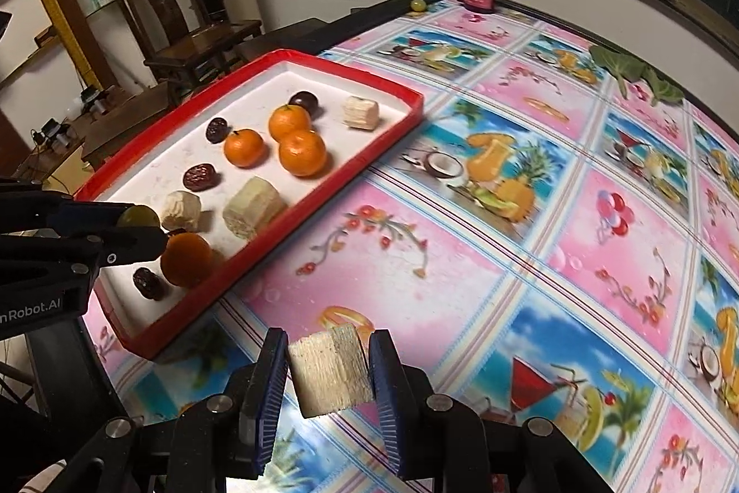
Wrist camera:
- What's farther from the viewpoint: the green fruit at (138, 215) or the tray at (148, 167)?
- The tray
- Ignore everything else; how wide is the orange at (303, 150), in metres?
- 0.037 m
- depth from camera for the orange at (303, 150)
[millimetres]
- 244 mm
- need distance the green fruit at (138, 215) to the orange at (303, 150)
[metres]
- 0.127 m
